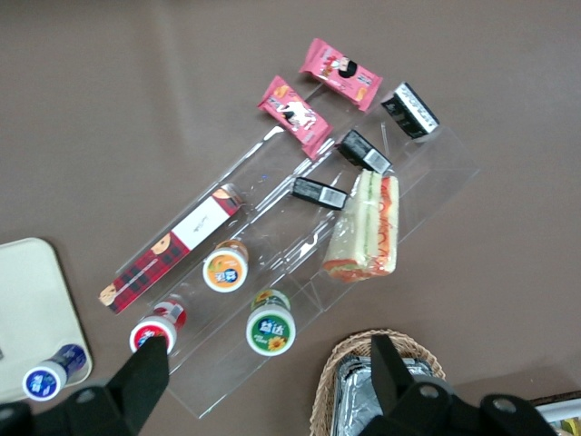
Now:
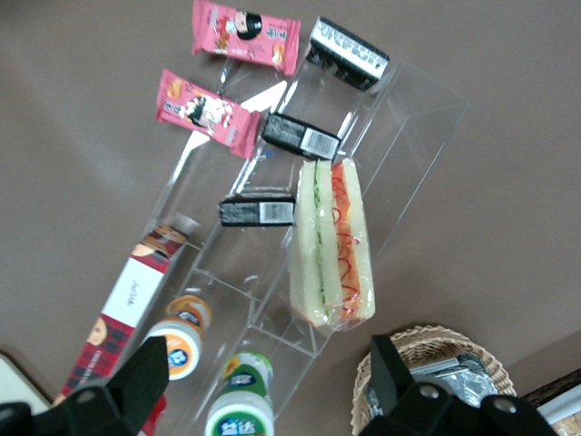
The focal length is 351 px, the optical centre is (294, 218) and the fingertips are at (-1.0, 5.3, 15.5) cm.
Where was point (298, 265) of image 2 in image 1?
[350, 229]
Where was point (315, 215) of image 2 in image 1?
[367, 202]
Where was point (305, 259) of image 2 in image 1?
[358, 225]
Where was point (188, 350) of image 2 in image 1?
[240, 272]
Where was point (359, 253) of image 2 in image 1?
[391, 234]
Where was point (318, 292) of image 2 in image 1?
[363, 246]
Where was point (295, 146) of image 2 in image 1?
[360, 157]
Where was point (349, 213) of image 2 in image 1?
[390, 208]
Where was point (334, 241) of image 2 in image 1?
[377, 222]
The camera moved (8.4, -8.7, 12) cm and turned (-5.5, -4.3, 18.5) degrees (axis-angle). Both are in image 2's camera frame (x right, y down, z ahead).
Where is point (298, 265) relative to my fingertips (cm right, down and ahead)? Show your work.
Match in image 1: (350, 229)
Lens distortion: small
Corrected for the turn = (350, 229) rotated by (5.5, 4.3, -18.5) degrees = (372, 173)
Parallax in y = 173 − 265 = -92 px
Pixels from centre = 173 − 218 = -45 px
Depth = (focal length × move down − pixels from centre × move ahead) ÷ parallax = (351 × (-8.7) − (-45) × 12) ÷ (-92) = (-3053.7 − (-540)) ÷ (-92) = -2513.7 ÷ (-92) = 27.3 cm
Right of the camera = (x − centre x) × depth ÷ focal length = (298 − 294) × 27.3 ÷ 351 = 0.3 cm
Down from the camera = (y − centre y) × depth ÷ focal length = (265 − 218) × 27.3 ÷ 351 = 3.7 cm
From the fingertips = (right, down, depth) − fingertips = (0.3, 3.7, 27.3) − (-1.0, 5.3, 15.5) = (1.3, -1.6, 11.8) cm
Between the fingers? no
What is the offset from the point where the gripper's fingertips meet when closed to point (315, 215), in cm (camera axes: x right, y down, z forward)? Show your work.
Match in image 1: (367, 202)
Lens distortion: small
Corrected for the turn = (367, 202) rotated by (5.5, 4.3, -18.5) degrees = (381, 141)
Parallax in y = 141 − 215 = -74 px
Pixels from centre = 141 − 218 = -77 px
Depth = (focal length × move down − pixels from centre × move ahead) ÷ parallax = (351 × (-8.7) − (-77) × 12) ÷ (-74) = (-3053.7 − (-924)) ÷ (-74) = -2129.7 ÷ (-74) = 28.8 cm
Right of the camera = (x − centre x) × depth ÷ focal length = (315 − 294) × 28.8 ÷ 351 = 1.7 cm
Down from the camera = (y − centre y) × depth ÷ focal length = (215 − 218) × 28.8 ÷ 351 = -0.2 cm
From the fingertips = (right, down, depth) − fingertips = (1.7, -0.2, 28.8) − (-1.0, 5.3, 15.5) = (2.7, -5.5, 13.3) cm
Between the fingers? no
